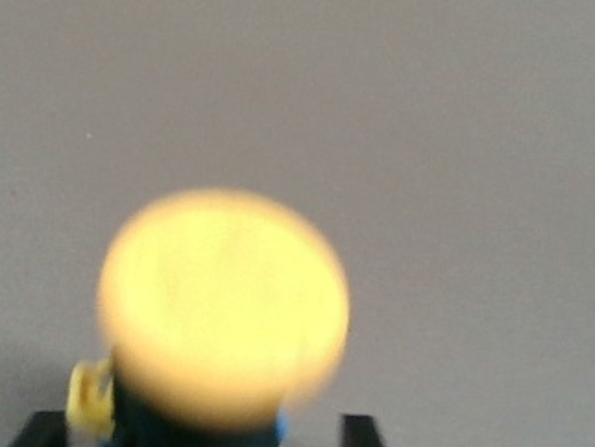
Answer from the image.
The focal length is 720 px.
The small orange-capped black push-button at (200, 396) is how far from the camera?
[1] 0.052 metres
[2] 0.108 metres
[2]
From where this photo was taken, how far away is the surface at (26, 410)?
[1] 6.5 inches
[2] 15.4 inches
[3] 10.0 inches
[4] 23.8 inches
[1]
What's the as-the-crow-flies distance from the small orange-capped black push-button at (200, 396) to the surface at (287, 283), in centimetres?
2.2 centimetres
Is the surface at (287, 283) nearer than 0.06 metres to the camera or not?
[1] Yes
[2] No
[2]
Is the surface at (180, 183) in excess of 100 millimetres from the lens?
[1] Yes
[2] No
[1]
